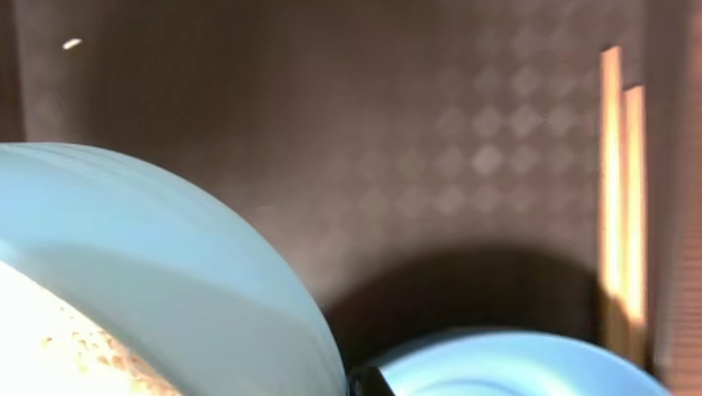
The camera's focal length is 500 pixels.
Question: What's the distance to the spot at column 221, row 316 from the camera position? In centimetres, please. Number only.
Answer: 7.1

Question: Work out how far the spot at column 155, row 237 is from the camera's viewpoint. In centimetres, please. Number only.
Answer: 7.2

Question: closer to camera: the spot at column 107, row 133 or the spot at column 28, row 194?
Answer: spot at column 28, row 194

Question: Going by depth from the camera, is the spot at column 141, row 115 the nearer one relative to the spot at column 688, row 121? (yes/no)
Answer: yes

Question: Let me know the depth of the spot at column 36, row 10. In centimetres, please. Number only.
Answer: 19.9

